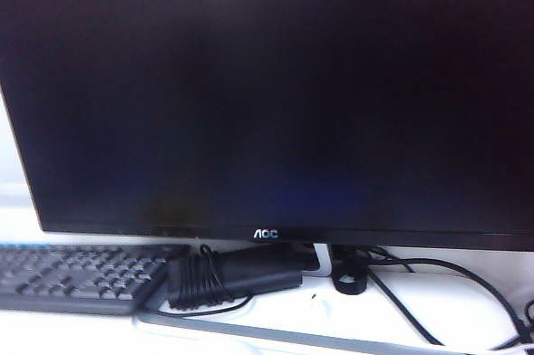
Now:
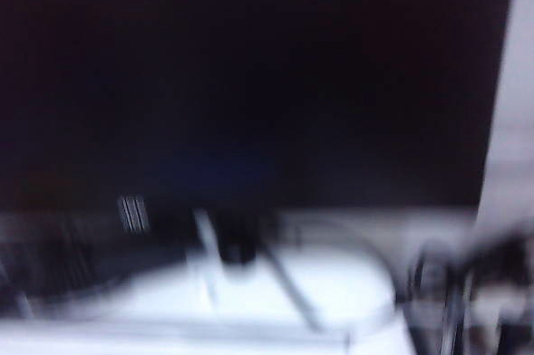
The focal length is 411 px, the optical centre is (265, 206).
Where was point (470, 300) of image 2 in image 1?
out of view
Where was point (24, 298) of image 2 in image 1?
[166, 304]
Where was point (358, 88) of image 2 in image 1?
[484, 127]
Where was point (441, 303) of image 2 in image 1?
out of view
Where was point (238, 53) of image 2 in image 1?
[373, 98]
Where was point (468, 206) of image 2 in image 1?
out of view
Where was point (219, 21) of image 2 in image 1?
[359, 72]
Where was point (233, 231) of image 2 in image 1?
[344, 256]
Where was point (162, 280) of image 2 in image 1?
[280, 297]
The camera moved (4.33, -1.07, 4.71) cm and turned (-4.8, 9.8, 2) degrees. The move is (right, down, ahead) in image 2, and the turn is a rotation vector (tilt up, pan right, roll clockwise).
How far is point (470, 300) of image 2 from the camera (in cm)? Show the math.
Match in image 1: out of view, so can't triangulate
Depth ~ 37.0 cm
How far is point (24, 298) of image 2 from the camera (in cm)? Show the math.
Match in image 1: (166, 304)
Lens distortion: small
Corrected for the turn = (166, 304) rotated by (4.8, -9.8, -2) degrees = (93, 277)
Parallax in x = 93 - 24 = 69 px
Pixels from centre = 93 - 265 = -172 px
Depth = (focal length * move right - pixels from centre * move ahead) / parallax = (411 * 4.33 - (-172) * 4.71) / 69 = (1779.63 - (-810.12)) / 69 = 2589.75 / 69 = 37.5 cm
